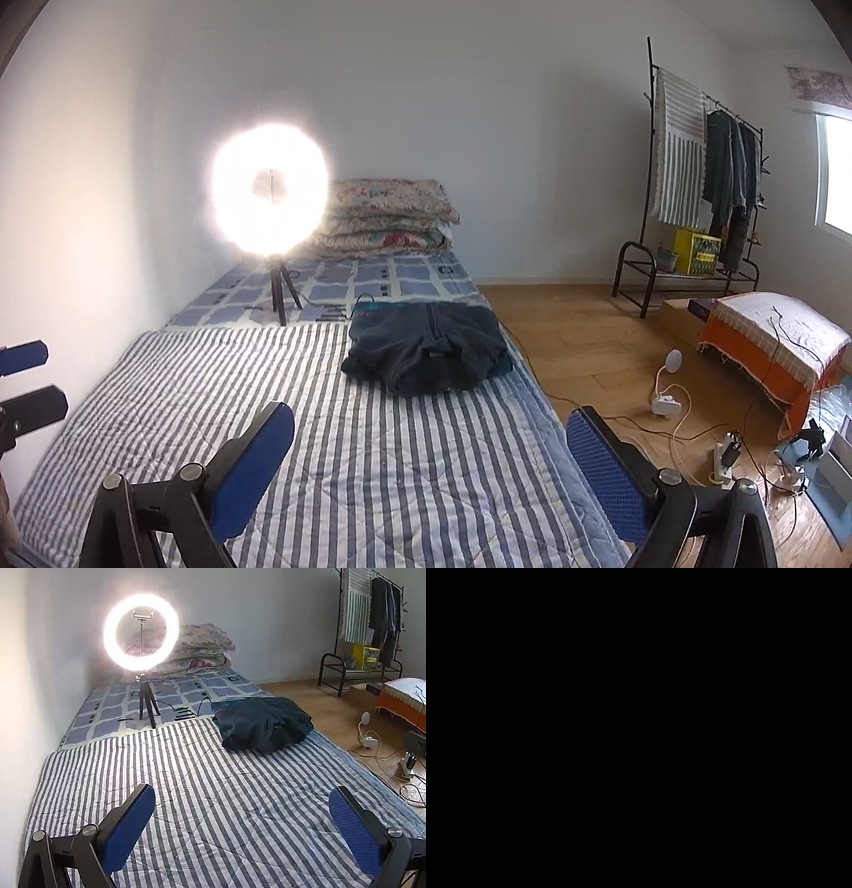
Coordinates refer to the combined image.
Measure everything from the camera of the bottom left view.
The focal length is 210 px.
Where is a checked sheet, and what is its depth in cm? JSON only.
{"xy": [172, 692], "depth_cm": 106.7}
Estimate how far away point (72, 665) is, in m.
0.795
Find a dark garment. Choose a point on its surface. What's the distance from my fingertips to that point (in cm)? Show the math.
Where the fingertips would meet: at (241, 782), depth: about 13.1 cm
Dark garment: at (263, 725), depth: about 63.9 cm
Ahead = object depth - fingertip depth = 63.9 - 13.1 = 50.8 cm
Right of the fingertips: about 6.9 cm
Down from the fingertips: about -4.2 cm
Distance = sqrt(ahead^2 + right^2 + down^2) = sqrt(50.8^2 + 6.9^2 + (-4.2)^2) = 51.4 cm
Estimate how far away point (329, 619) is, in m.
2.016
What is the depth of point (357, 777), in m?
0.547
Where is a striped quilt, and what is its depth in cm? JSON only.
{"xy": [206, 801], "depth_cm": 46.7}
